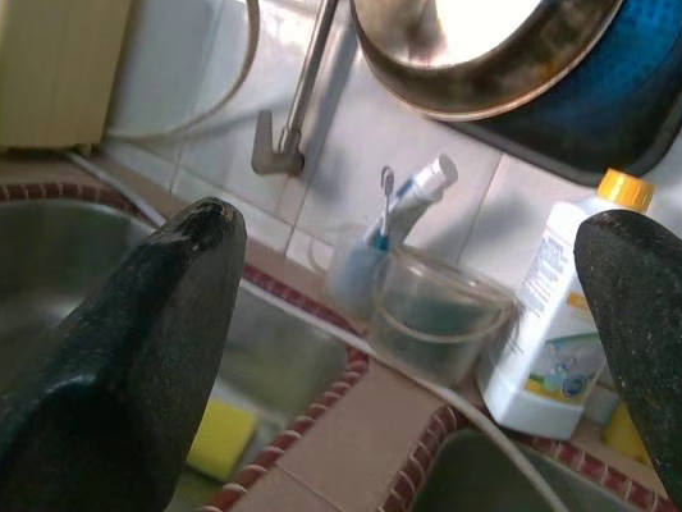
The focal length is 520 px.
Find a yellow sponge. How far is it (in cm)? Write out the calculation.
Position in the image: (228, 425)
Edge pixels: (208, 475), (235, 406)
Apparent size = √((235 − 208)² + (475 − 406)²) = 74 px
True size ≈ 7.1 cm
Depth = focal length × true size ÷ apparent size = 520 × 7.1 ÷ 74 = 49.9 cm
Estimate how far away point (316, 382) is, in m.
0.491
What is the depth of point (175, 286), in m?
0.068
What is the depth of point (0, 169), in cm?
57.2
